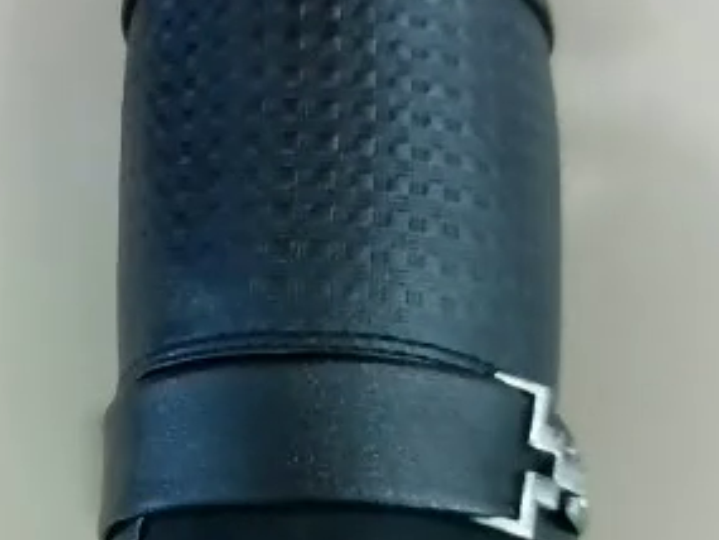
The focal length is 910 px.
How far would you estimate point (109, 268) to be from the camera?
0.678ft

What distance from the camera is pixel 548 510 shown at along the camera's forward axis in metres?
0.13

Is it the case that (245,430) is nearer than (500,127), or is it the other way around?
(245,430)

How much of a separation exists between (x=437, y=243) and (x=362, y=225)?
0.036 feet

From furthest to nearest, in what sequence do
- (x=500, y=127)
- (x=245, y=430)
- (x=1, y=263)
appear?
(x=1, y=263)
(x=500, y=127)
(x=245, y=430)

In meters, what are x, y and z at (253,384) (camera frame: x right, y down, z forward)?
(-0.014, 0.015, 0.119)

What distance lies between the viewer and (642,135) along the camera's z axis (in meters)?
0.20

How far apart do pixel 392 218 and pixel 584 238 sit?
0.10m

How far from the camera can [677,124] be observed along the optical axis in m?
0.20

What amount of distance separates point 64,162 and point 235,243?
93 mm

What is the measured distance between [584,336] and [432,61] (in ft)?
0.33

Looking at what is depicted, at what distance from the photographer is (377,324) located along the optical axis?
0.12 metres

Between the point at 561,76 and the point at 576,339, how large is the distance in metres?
0.06

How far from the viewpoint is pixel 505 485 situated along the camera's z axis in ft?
0.40

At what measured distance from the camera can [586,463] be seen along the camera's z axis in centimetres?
22.0

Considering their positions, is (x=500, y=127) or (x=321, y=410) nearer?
(x=321, y=410)

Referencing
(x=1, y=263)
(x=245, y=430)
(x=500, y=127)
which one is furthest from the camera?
(x=1, y=263)

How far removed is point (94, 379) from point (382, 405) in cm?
11.6

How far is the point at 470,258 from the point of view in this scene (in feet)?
0.42

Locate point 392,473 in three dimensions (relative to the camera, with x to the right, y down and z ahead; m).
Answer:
(0.005, 0.026, 0.115)

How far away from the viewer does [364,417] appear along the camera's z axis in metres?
0.12

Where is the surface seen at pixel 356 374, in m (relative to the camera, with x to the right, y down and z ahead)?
(0.000, 0.014, 0.119)
